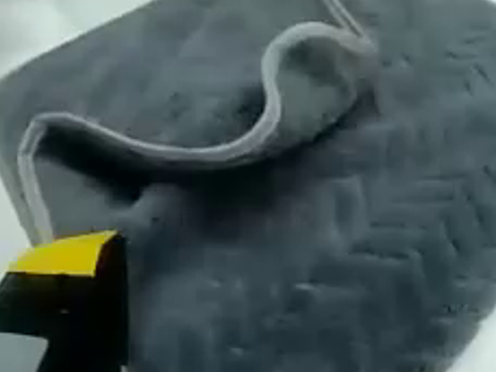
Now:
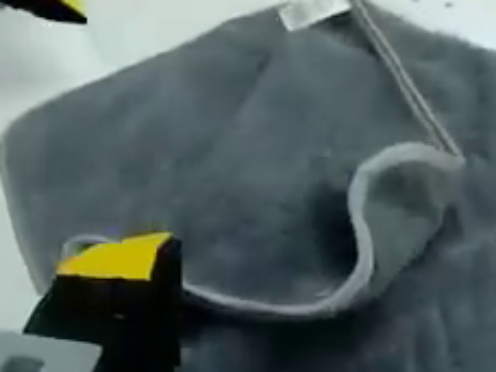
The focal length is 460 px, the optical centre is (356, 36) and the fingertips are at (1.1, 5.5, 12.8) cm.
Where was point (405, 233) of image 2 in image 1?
[315, 99]
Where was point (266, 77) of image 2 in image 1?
[212, 11]
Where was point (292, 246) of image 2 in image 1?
[220, 126]
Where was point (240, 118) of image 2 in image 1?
[187, 44]
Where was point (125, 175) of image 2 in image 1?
[91, 103]
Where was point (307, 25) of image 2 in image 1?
out of view
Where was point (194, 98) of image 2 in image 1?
[151, 40]
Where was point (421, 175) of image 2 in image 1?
[327, 49]
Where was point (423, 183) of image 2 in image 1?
[329, 56]
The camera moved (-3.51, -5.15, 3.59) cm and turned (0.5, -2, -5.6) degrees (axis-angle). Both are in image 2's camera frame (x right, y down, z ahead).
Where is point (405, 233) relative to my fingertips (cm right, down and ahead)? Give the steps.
Same point in image 1: (315, 99)
Lens distortion: too large to triangulate
Depth by eye ≈ 17.2 cm
Right of the camera ≈ 2.0 cm
Down from the camera ≈ 7.9 cm
Offset = (right, down, depth) - fingertips = (2.0, 7.9, 17.2) - (1.1, 5.5, 12.8) = (0.9, 2.4, 4.4) cm
Between the fingers? no
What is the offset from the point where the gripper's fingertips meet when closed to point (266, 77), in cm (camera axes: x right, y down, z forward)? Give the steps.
Same point in image 1: (212, 11)
Lens distortion: small
Corrected for the turn = (212, 11) rotated by (-0.5, 2, 5.6) degrees = (232, 2)
Shift in y = 2 - 77 = -75 px
Pixels from centre = 2 - 36 = -34 px
Depth = (focal length × move down - pixels from centre × move ahead) / shift = (460 × (-5.15) - (-34) × 3.59) / (-75) = (-2369 - (-122.06)) / (-75) = -2246.94 / (-75) = 30.0 cm
Right of the camera = (x - centre x) × depth / focal length = (266 - 356) × 30.0 / 460 = -5.9 cm
Down from the camera = (y - centre y) × depth / focal length = (77 - 36) × 30.0 / 460 = 2.7 cm
Offset = (right, down, depth) - fingertips = (-5.9, 2.7, 30.0) - (1.1, 5.5, 12.8) = (-7.0, -2.8, 17.2) cm
Between the fingers? no
